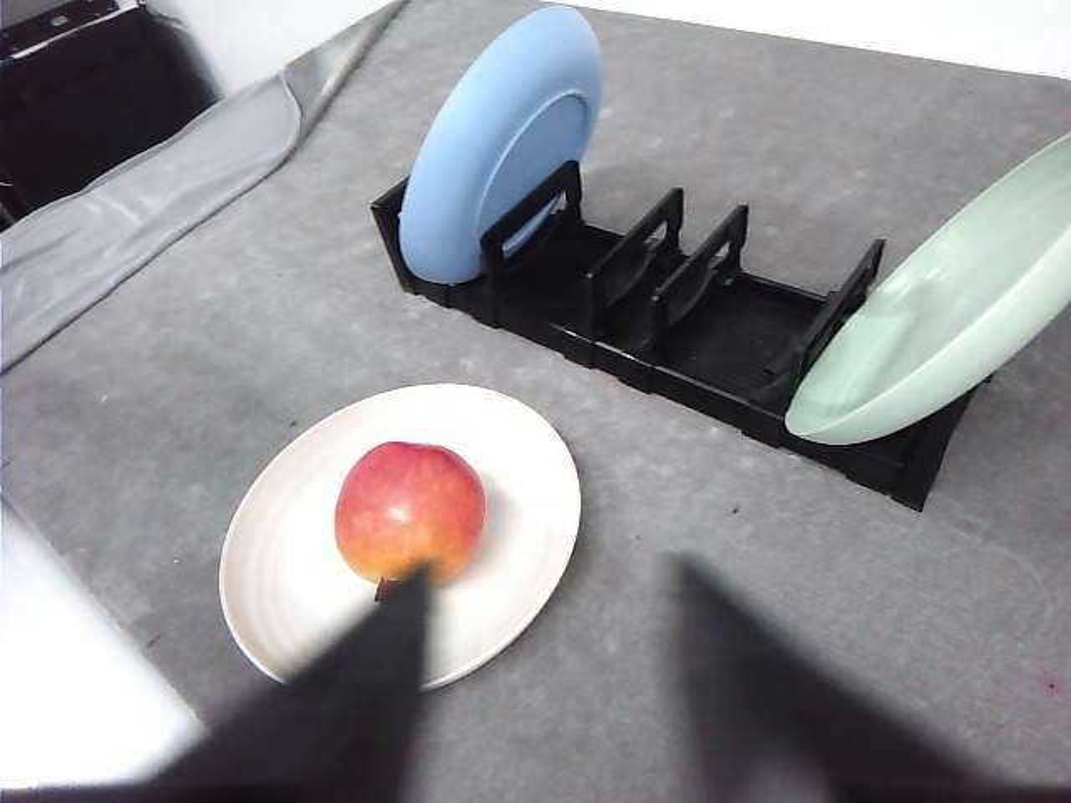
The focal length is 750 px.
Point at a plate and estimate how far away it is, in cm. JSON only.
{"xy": [521, 485], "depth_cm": 44.8}
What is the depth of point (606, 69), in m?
0.800
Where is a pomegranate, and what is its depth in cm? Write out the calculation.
Location: (410, 511)
Endpoints: (334, 510), (484, 522)
Span in the image = √((484 − 334)² + (522 − 510)²) = 150 px
True span ≈ 7.7 cm
Distance from the camera = focal length × true span / span in the image = 750 × 7.7 / 150 = 38.5 cm
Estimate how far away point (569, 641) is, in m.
0.381
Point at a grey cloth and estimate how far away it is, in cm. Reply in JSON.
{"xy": [153, 186], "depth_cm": 77.7}
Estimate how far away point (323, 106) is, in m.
0.850
